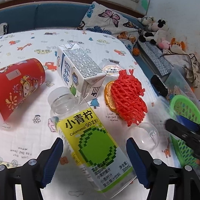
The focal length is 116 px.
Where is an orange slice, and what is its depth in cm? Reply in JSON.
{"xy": [107, 97], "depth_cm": 20.4}
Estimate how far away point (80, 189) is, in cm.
13.2
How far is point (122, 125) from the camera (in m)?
0.20
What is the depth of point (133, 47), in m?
1.02
